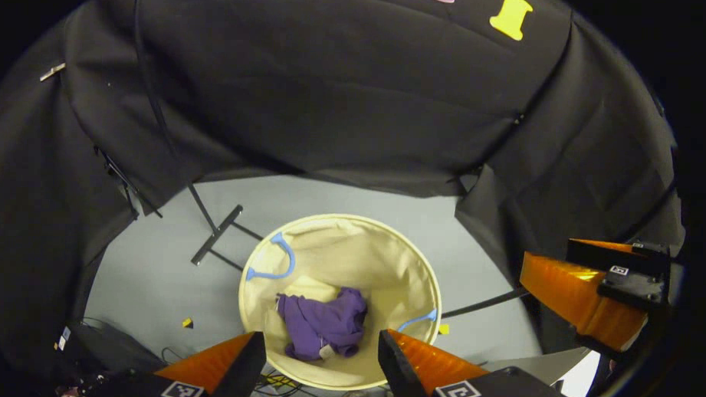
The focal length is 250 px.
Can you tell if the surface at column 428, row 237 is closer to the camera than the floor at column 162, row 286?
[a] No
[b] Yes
[a] No
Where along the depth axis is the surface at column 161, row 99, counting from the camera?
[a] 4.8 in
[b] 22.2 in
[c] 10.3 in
[b] 22.2 in
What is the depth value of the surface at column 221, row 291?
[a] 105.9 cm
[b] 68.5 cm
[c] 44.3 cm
[b] 68.5 cm
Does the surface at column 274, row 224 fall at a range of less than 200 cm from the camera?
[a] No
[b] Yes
[b] Yes
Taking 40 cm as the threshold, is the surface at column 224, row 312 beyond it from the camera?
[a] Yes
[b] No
[a] Yes
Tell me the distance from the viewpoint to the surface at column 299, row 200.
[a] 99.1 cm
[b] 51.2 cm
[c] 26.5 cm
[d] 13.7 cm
[a] 99.1 cm
